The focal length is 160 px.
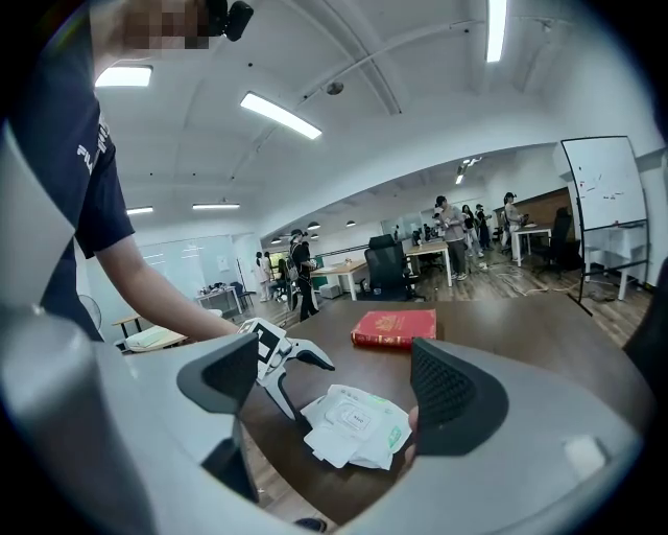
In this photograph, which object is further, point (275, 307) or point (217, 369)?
point (275, 307)

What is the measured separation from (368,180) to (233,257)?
194.83 inches

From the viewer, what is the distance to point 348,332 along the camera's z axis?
0.634 meters

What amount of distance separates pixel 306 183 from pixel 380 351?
435.3 centimetres

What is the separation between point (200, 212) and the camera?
4246mm

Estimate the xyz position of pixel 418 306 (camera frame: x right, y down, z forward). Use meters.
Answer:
(0.405, 0.214, 0.687)

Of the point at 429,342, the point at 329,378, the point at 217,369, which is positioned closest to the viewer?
the point at 217,369

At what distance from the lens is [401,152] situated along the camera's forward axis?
252.2 cm

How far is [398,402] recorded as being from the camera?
0.861 feet

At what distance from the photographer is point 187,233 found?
390.6 cm

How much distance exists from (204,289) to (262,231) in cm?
298.3

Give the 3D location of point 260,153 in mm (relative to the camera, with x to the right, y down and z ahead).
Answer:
(-1774, -2649, 3200)

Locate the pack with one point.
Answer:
(355,424)

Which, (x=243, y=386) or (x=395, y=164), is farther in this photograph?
(x=395, y=164)

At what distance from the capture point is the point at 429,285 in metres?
2.958

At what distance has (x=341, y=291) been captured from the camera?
155.71 inches

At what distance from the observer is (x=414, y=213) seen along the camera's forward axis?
16.380 feet

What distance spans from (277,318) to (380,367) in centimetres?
342.8
